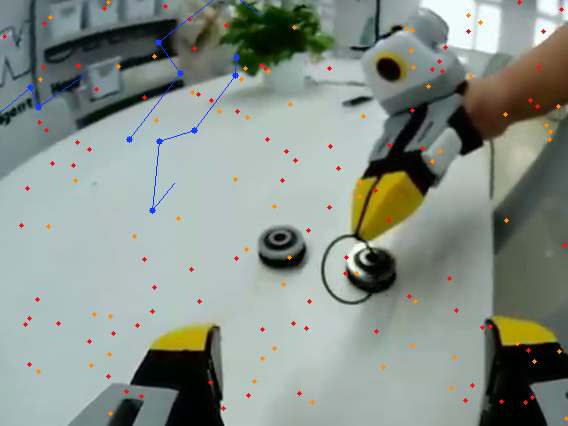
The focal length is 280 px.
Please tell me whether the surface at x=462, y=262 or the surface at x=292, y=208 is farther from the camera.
surface at x=292, y=208
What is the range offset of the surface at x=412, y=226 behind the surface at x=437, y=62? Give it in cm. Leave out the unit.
10.7
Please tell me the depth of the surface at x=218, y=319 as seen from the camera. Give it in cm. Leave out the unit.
21.4
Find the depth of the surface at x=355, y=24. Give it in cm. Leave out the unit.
432.1
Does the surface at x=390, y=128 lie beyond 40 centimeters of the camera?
no
